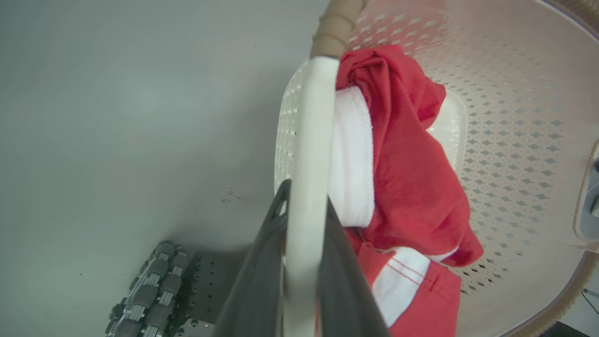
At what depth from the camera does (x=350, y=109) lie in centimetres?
13.1

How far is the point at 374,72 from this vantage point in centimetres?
13.7

